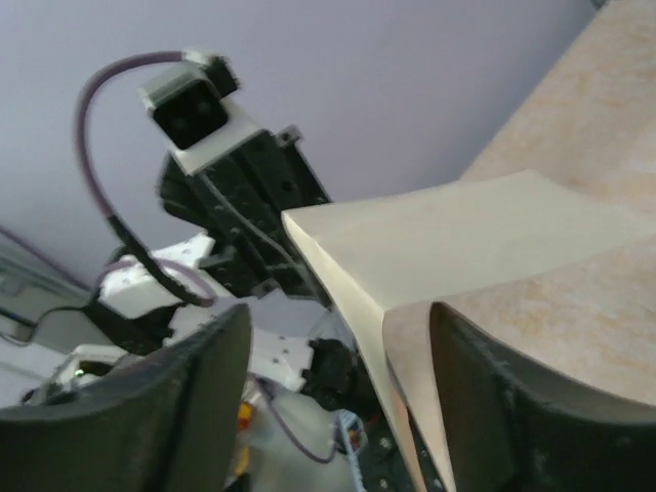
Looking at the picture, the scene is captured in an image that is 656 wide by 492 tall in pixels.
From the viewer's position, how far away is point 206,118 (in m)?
0.281

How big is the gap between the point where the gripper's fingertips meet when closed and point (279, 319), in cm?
84.1

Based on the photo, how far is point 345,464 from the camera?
0.681m

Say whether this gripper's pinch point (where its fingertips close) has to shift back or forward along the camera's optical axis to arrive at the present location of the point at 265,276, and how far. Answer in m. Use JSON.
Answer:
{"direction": "forward", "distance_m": 0.162}

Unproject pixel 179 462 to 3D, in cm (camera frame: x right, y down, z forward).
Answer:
(-2.8, 4.2, 8.6)

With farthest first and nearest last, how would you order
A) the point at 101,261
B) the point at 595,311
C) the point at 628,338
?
the point at 101,261 > the point at 595,311 > the point at 628,338

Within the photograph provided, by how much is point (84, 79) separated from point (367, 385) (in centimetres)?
65.2

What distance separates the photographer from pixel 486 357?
0.310 ft

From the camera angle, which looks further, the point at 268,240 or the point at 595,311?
the point at 595,311

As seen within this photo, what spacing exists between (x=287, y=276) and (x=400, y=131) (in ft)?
2.047

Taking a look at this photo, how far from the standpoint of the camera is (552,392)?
75mm

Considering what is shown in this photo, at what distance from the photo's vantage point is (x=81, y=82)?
72.0 centimetres

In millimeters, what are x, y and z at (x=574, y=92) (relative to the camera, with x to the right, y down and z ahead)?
(399, -248, 693)

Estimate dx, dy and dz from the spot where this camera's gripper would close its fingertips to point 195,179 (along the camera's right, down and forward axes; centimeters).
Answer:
(-8.7, -6.3, 13.5)

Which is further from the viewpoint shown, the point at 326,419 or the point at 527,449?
the point at 326,419

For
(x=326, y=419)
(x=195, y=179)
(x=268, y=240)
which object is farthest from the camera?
(x=326, y=419)

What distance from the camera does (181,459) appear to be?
0.087 meters

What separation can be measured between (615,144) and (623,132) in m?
0.018

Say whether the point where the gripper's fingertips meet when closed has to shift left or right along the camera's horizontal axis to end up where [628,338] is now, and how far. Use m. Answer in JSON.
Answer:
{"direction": "right", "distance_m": 0.305}

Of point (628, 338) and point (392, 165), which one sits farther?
point (392, 165)

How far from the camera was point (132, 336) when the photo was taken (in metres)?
0.567

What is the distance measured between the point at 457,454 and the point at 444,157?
0.826m

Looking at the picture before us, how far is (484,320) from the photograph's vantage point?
606 millimetres

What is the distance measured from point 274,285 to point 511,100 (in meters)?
0.742

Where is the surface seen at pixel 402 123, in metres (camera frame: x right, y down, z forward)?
(0.142, -0.232, 0.836)

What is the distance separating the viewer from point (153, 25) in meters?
0.703

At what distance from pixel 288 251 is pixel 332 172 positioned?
62.1 centimetres
